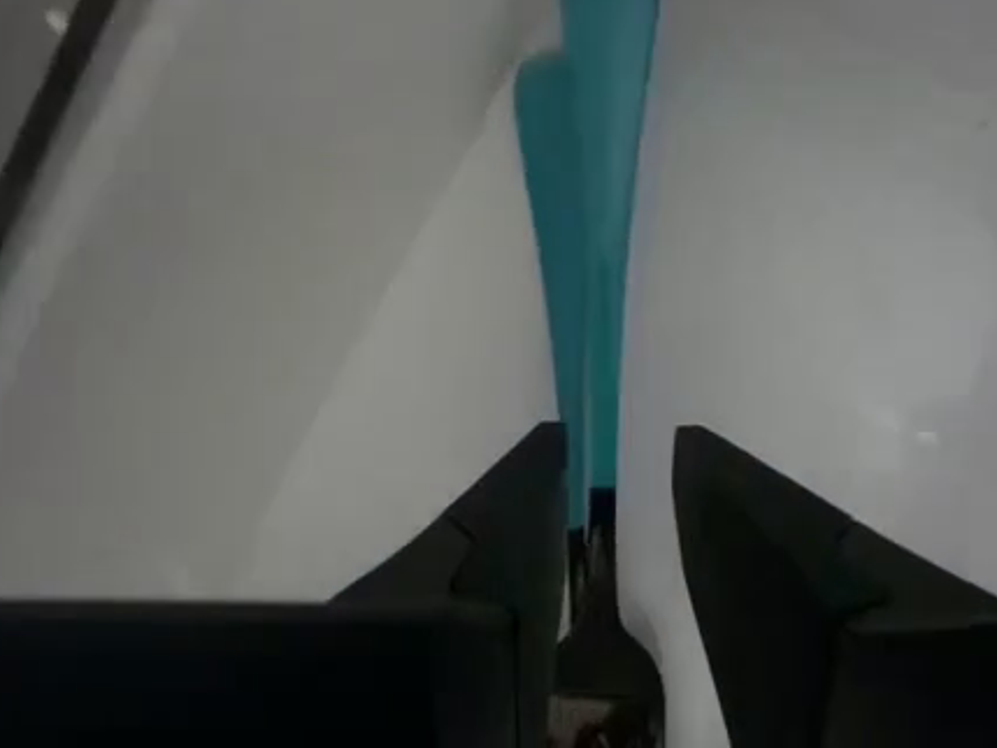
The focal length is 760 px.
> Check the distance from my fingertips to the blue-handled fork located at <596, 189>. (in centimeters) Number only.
5.3
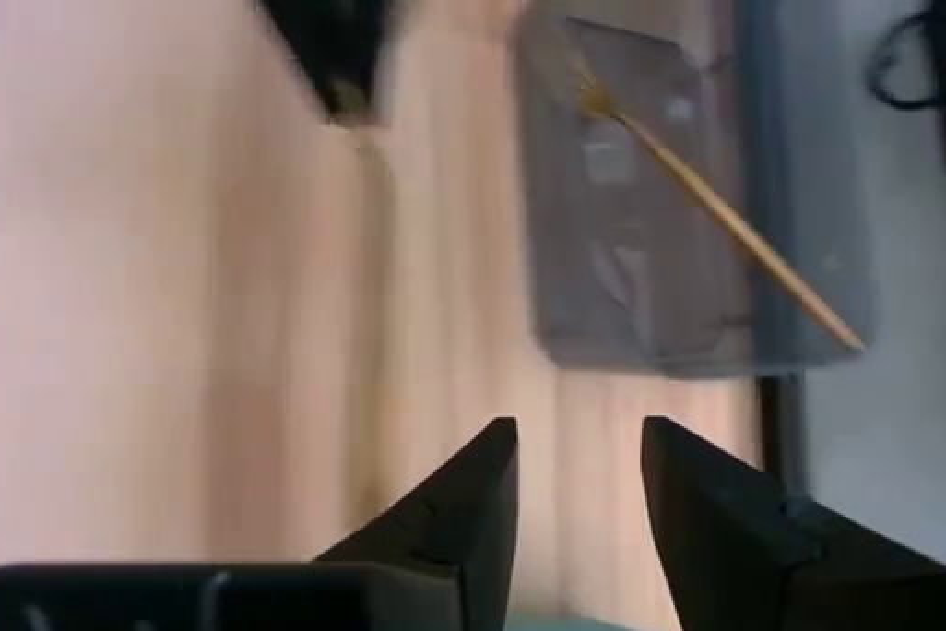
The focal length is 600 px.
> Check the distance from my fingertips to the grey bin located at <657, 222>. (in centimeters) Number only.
22.9
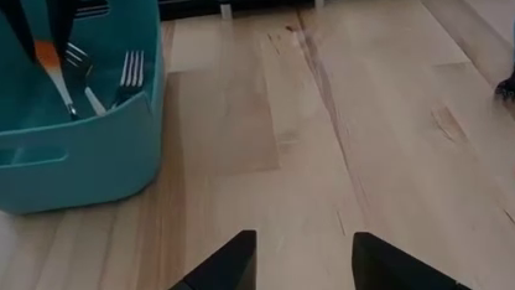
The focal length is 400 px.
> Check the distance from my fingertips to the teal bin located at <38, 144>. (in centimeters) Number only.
18.1
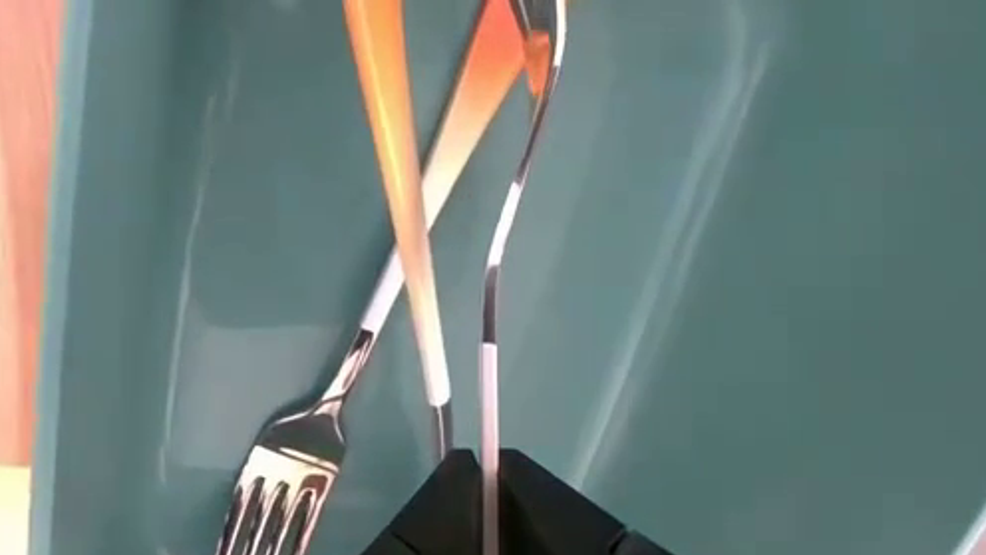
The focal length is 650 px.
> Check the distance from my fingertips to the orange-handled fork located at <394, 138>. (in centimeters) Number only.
5.9
